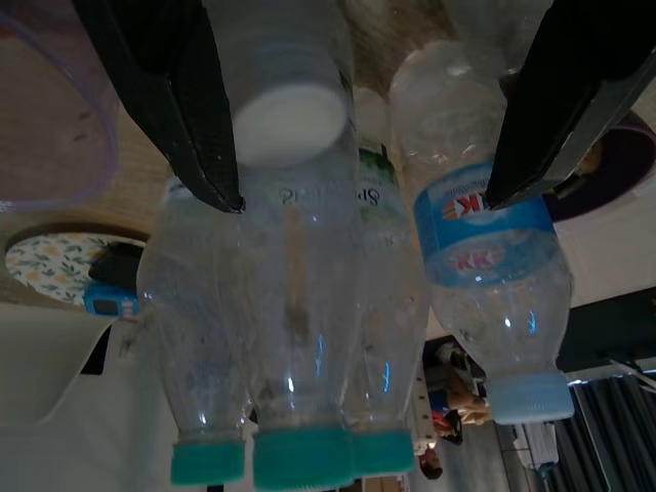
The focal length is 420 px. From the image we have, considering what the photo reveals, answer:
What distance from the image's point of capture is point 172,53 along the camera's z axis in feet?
0.214

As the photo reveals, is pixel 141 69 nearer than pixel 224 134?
Yes

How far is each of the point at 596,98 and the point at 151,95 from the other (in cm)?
7.1

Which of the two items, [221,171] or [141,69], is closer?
[141,69]

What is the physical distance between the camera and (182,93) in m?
0.067

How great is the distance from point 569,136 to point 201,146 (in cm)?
6.7

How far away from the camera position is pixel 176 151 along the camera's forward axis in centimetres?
7.8

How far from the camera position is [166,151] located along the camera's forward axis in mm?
79

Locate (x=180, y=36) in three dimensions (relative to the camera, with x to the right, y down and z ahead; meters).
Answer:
(-0.024, -0.033, 0.067)

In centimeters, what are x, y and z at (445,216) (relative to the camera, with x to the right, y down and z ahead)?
(5.5, -1.2, 19.6)

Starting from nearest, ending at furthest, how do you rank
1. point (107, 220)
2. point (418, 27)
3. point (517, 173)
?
1. point (517, 173)
2. point (418, 27)
3. point (107, 220)

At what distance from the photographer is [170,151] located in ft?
0.257

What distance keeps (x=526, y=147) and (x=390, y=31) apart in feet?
0.501

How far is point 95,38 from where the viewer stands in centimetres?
6.1

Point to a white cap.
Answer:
(288, 123)

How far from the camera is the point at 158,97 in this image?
0.066 metres

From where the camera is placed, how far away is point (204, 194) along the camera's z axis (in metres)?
0.094

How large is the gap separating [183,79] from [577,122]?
67 millimetres
